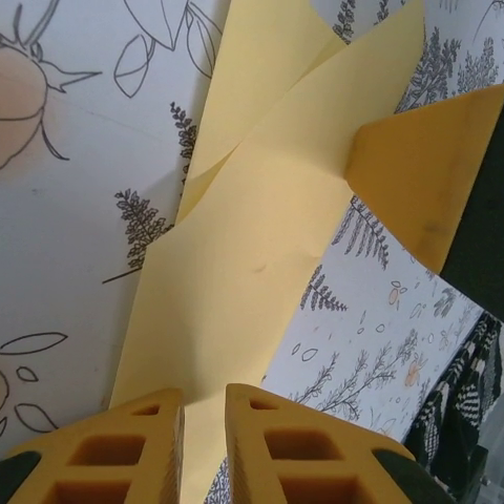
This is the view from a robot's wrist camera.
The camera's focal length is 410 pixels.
what correction lines the end effector up with the yellow paper at column 223, row 280? horizontal and vertical
Use cm.

0 centimetres to the right and 3 centimetres up.

How far does the arm still need to advance before the fingertips are even with the yellow paper at column 223, row 280, in cm?

Approximately 1 centimetre.

